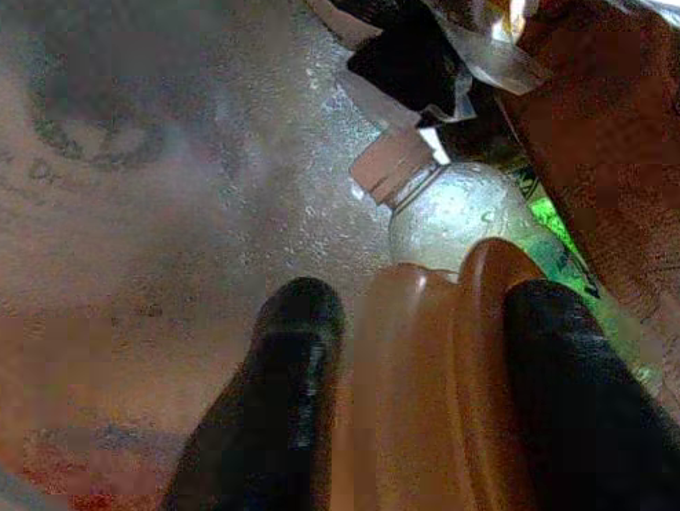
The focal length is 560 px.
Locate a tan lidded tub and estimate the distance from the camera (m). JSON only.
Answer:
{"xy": [439, 413], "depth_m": 0.081}

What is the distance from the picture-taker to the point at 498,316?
3.66 inches

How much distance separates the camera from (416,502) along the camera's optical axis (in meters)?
0.074

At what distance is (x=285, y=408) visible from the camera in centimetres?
6.8

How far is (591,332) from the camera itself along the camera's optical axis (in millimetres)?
79

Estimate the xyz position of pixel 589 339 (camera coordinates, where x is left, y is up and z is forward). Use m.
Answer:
(-0.035, -0.012, 0.076)

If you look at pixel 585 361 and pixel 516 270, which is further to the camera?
pixel 516 270

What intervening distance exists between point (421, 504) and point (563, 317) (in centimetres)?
3.4

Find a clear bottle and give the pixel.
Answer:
(450,212)

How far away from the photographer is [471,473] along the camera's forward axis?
0.073m

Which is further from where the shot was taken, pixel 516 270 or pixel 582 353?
pixel 516 270

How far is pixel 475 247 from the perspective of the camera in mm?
109

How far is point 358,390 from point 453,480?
0.021 metres

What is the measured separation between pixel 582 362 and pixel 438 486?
0.026 metres

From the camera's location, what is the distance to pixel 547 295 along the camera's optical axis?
89mm

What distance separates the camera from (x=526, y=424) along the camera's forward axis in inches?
2.91

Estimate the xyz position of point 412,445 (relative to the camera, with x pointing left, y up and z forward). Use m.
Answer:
(-0.010, -0.027, 0.079)
